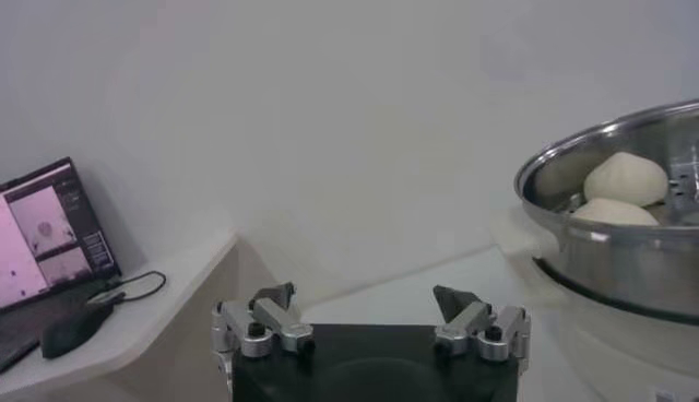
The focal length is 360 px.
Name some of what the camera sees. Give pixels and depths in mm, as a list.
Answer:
- laptop (49, 234): 700 mm
- steamer (623, 263): 255 mm
- mouse (71, 329): 467 mm

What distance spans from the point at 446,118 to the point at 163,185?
0.557 metres

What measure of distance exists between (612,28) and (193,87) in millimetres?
712

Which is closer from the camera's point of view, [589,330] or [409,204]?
[589,330]

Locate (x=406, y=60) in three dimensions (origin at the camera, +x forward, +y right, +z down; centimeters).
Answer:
(61.5, 9.5, -24.3)

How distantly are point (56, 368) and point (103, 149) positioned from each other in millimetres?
426

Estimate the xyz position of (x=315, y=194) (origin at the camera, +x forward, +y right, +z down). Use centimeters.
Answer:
(69.3, -7.0, -1.5)

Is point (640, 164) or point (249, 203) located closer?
point (640, 164)

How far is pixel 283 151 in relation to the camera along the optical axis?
674mm

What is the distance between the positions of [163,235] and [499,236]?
0.663 meters

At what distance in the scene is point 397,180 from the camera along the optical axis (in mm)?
675

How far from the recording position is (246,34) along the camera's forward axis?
620mm

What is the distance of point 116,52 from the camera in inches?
25.30

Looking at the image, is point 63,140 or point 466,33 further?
point 63,140

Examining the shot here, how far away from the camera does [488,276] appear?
2.023 feet

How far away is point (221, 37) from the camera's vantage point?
2.047ft

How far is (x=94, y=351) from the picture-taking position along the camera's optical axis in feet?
1.411

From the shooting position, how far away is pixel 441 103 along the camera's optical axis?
63.1 centimetres
